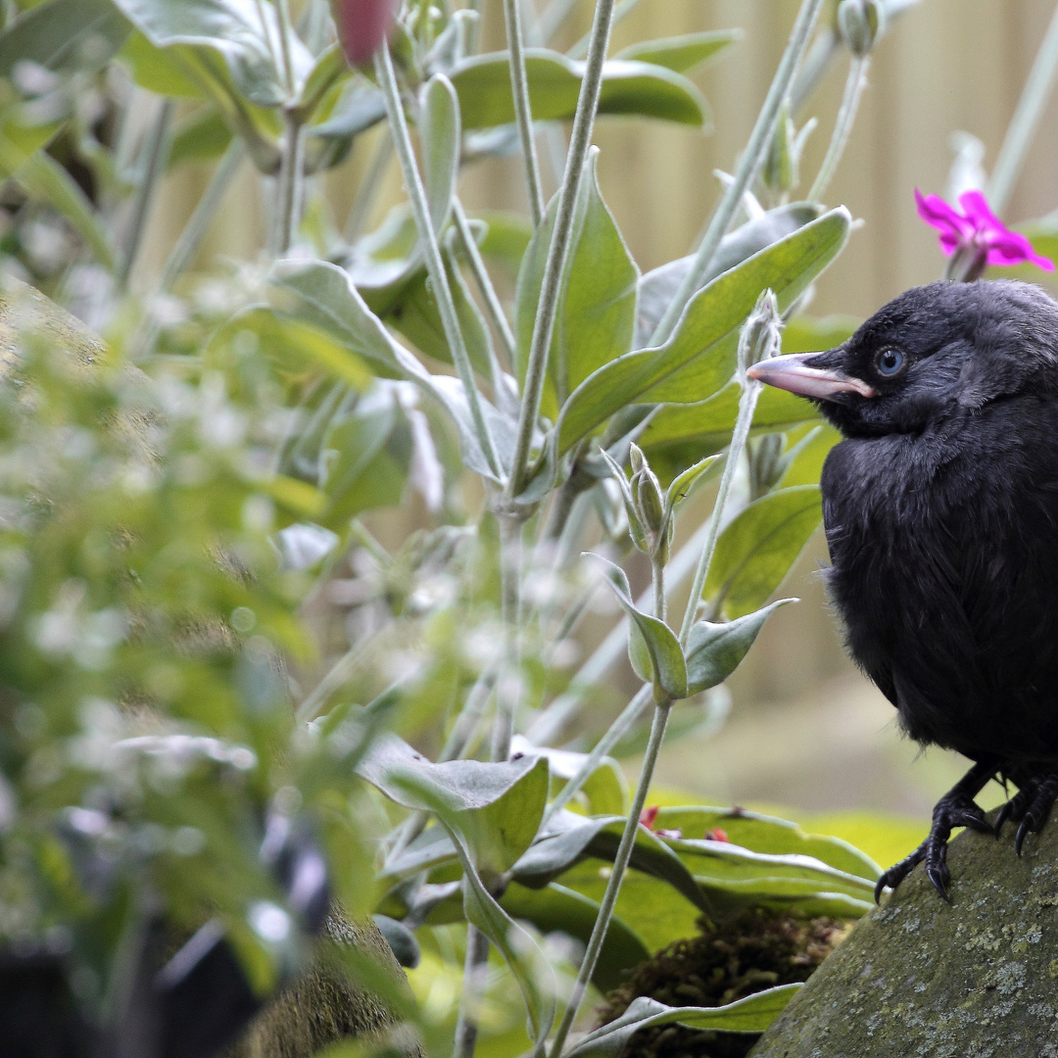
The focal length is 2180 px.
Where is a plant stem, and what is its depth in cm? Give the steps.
Pixel: (432, 251)
Edges: (378, 48), (499, 476)
Size in pixels = sqrt((499 - 378)^2 + (476 - 48)^2) = 445 px
Actual size ≈ 14.3 cm
Distance = focal length * actual size / size in pixels = 2180 * 14.3 / 445 = 70.1 cm
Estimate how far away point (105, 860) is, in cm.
45.6
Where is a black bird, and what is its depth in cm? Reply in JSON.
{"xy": [1006, 543], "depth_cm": 73.1}
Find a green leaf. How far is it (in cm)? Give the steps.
Pixel: (703, 332)
Edges: (557, 446), (846, 220)
Size in pixels = sqrt((846 - 557)^2 + (446 - 220)^2) = 367 px
Actual size ≈ 11.6 cm
Distance = focal length * actual size / size in pixels = 2180 * 11.6 / 367 = 68.9 cm
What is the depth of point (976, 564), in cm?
73.7
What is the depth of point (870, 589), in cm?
76.2
